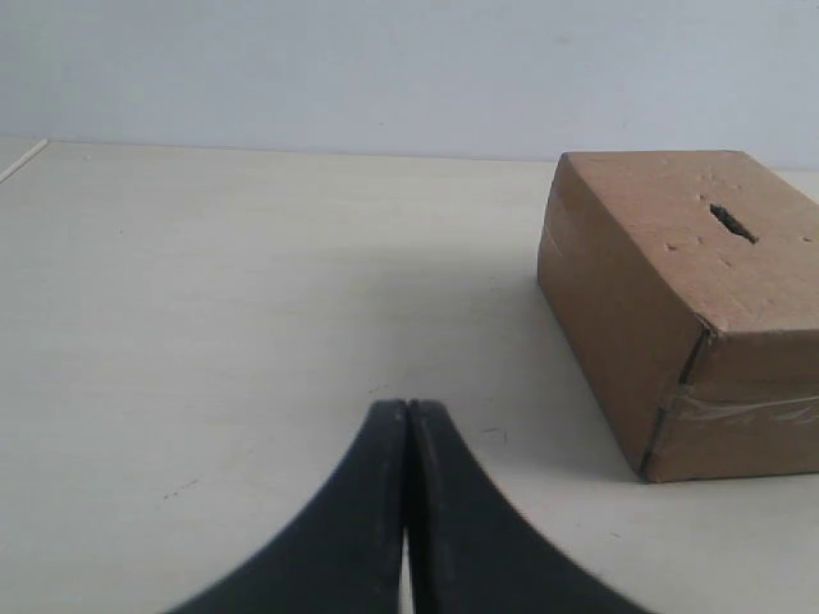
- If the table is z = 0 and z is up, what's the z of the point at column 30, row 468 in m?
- 0.000 m
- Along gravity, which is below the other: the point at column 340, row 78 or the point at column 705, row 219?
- The point at column 340, row 78
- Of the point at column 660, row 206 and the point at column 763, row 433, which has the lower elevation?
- The point at column 763, row 433
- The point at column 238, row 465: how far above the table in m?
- 0.000 m
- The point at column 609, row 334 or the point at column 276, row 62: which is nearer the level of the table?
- The point at column 609, row 334
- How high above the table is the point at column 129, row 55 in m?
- 0.092 m
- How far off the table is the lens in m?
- 0.266 m
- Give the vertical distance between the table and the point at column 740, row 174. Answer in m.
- 0.103 m
